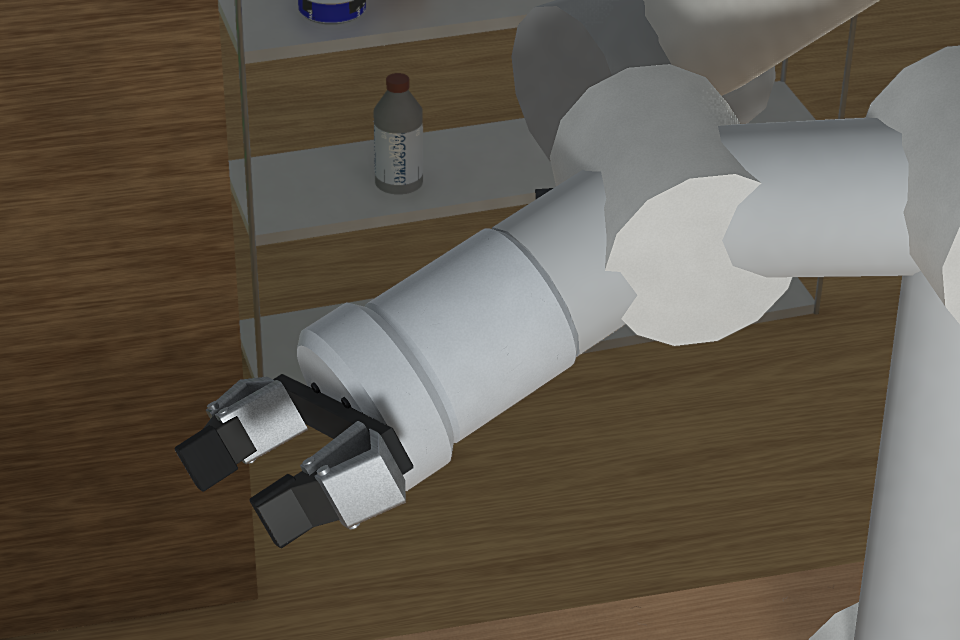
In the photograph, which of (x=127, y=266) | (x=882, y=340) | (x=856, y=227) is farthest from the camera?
(x=882, y=340)

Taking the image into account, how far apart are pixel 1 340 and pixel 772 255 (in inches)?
63.54

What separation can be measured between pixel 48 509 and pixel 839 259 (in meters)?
1.779

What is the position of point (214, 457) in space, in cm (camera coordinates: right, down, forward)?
(-10.4, 5.4, 83.3)

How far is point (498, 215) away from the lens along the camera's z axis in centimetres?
330.7

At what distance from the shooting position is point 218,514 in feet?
8.225

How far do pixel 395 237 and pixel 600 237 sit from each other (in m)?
2.455

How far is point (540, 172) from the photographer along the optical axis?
2.874 m

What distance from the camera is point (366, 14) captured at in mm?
2667

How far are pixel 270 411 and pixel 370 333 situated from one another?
0.258ft

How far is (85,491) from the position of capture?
2.440 metres

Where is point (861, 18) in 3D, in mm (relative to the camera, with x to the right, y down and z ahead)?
(691, -546, 3850)

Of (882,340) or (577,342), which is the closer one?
(577,342)

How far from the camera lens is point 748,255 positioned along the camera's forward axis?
2.664 ft

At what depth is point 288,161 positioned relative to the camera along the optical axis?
9.480 feet

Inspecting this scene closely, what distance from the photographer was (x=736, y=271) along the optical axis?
821 millimetres

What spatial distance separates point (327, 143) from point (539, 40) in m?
2.517

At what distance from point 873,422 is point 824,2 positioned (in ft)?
6.691

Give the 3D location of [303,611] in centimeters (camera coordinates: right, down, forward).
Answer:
(-21.5, 35.5, 258.8)

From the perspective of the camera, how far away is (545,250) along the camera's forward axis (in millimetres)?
804

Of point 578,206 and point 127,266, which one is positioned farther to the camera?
point 127,266

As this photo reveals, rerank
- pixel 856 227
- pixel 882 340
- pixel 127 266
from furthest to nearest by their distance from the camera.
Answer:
pixel 882 340 > pixel 127 266 > pixel 856 227

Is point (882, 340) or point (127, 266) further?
point (882, 340)
